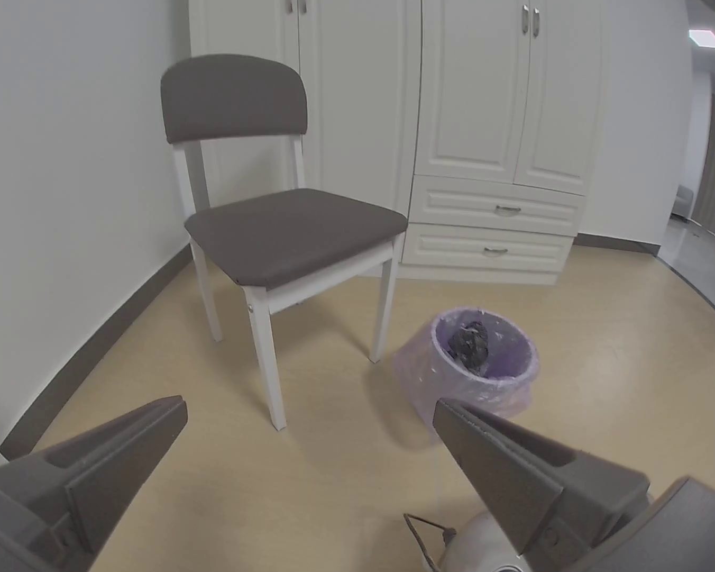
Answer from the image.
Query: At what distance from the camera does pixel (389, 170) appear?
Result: 36.8 in
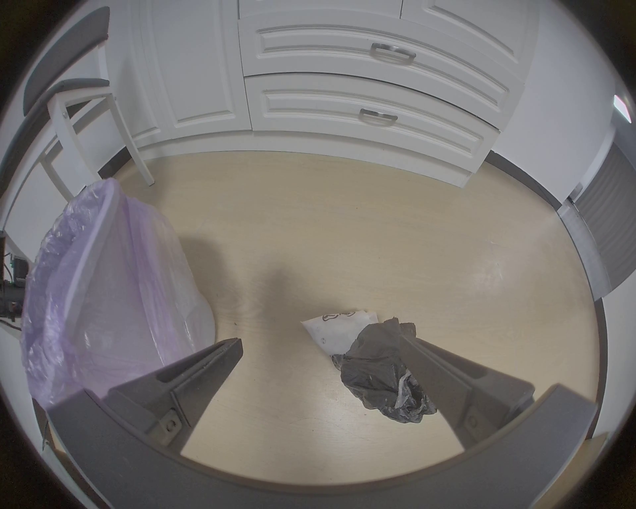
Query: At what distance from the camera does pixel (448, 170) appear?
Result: 18.7 in
